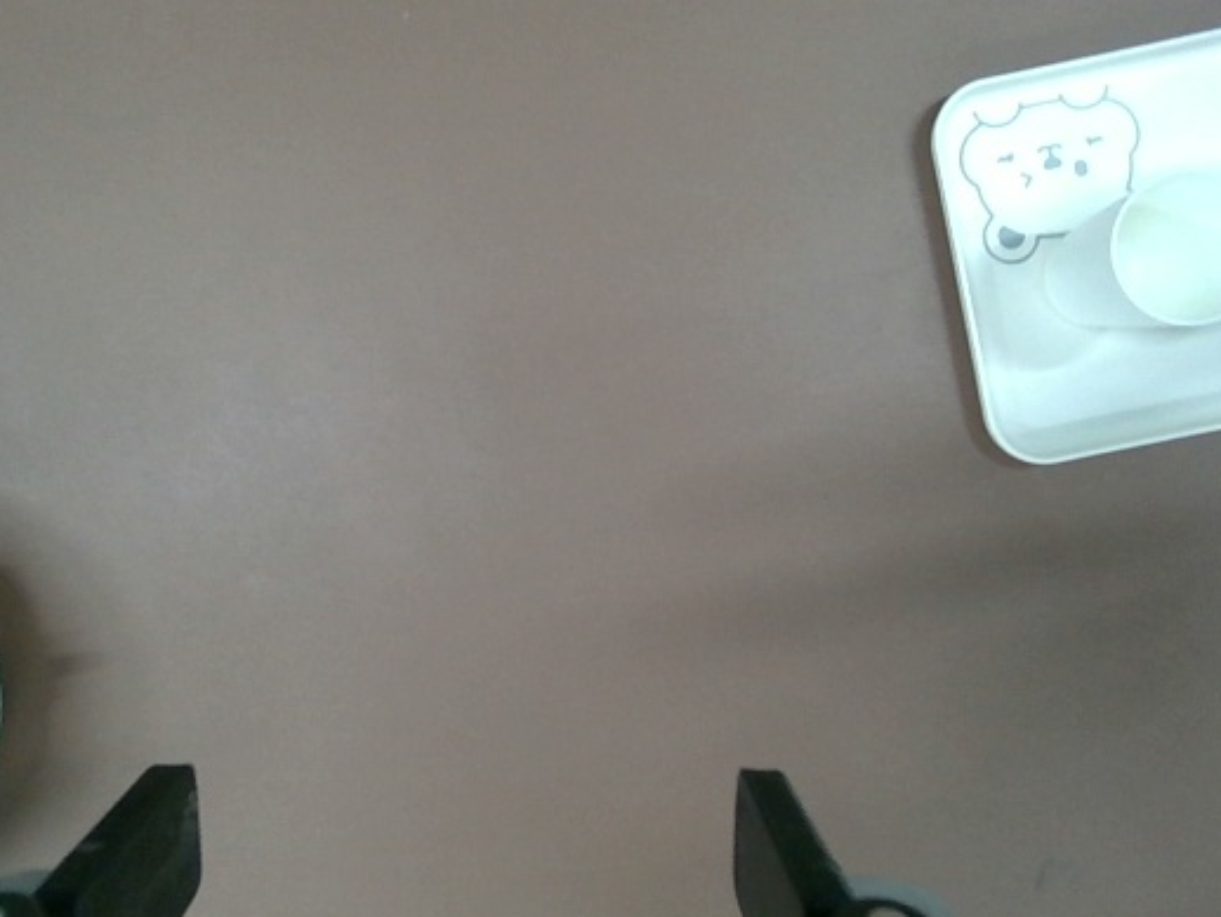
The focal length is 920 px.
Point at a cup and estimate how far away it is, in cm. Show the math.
Position in the image: (1172, 255)
Opposite edges: (1157, 185), (1157, 326)
Size in pixels = 326 - 185 = 141 px
True size ~ 7.1 cm
Depth = focal length * true size / size in pixels = 920 * 7.1 / 141 = 46.3 cm
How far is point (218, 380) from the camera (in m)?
0.542
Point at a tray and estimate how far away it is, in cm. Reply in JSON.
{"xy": [1038, 149], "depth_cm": 52.1}
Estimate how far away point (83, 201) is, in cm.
54.1
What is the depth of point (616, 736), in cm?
54.1
